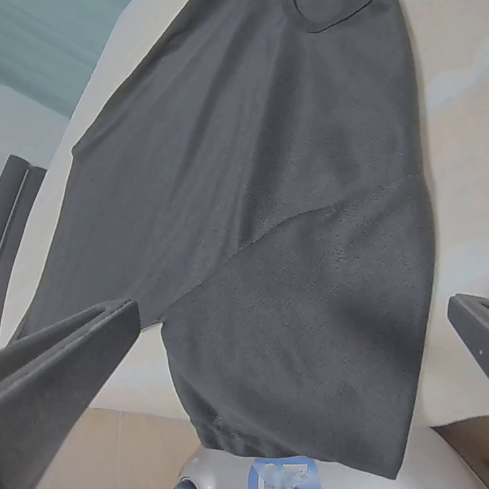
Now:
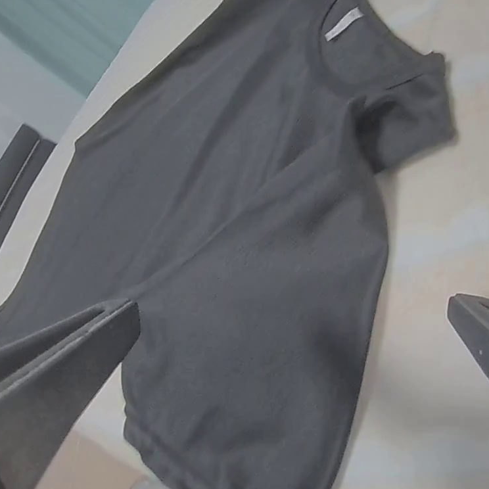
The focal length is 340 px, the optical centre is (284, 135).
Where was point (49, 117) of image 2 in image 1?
[36, 145]
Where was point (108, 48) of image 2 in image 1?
[84, 67]
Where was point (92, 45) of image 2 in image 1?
[67, 66]
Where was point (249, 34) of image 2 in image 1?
[228, 9]
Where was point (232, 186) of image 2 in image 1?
[236, 127]
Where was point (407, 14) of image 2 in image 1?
out of view
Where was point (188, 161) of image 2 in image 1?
[191, 122]
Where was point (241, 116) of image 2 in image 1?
[234, 71]
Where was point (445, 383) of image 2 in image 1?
[448, 212]
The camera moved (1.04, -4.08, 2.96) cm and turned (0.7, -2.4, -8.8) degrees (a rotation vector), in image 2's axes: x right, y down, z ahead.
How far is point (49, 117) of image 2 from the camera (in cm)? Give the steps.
Same point in image 1: (36, 145)
Lens distortion: too large to triangulate
Depth ≈ 215.5 cm
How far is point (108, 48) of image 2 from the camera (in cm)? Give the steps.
Same point in image 1: (84, 67)
Lens distortion: too large to triangulate
Depth ≈ 217.0 cm
